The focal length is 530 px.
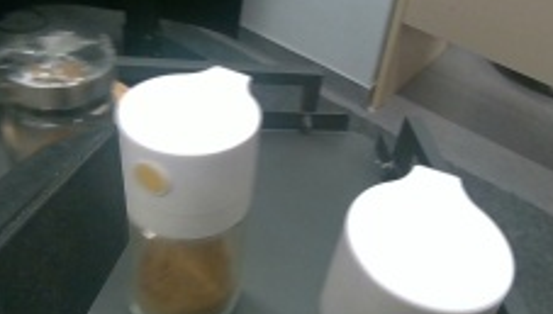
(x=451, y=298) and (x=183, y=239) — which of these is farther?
(x=183, y=239)

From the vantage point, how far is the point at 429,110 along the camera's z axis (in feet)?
6.23

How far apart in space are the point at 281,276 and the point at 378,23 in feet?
4.72

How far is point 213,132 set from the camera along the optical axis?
0.708ft

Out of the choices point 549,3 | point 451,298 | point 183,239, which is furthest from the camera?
point 549,3

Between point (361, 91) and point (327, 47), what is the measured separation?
194mm

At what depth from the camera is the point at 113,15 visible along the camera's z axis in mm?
1990

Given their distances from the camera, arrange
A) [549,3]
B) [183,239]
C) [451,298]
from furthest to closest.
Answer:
1. [549,3]
2. [183,239]
3. [451,298]

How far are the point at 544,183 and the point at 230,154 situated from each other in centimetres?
168.7

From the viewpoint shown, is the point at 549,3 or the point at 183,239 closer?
the point at 183,239

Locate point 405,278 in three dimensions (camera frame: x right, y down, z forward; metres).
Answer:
(0.042, 0.039, 0.171)

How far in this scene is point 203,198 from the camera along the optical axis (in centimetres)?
22.0

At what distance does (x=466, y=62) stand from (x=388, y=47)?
2.409ft

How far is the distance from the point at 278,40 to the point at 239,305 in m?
1.70

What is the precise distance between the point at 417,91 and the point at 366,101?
283 millimetres

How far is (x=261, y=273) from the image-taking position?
12.89 inches

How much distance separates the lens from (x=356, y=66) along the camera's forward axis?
5.859 ft

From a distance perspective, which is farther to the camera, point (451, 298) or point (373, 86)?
point (373, 86)

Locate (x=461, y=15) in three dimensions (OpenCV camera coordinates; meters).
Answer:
(0.537, -0.408, 1.472)

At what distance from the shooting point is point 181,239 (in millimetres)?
234

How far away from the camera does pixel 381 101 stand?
1848 mm

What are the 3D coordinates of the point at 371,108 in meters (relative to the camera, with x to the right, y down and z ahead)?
(0.338, -0.173, 1.850)

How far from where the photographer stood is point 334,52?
180.7 cm
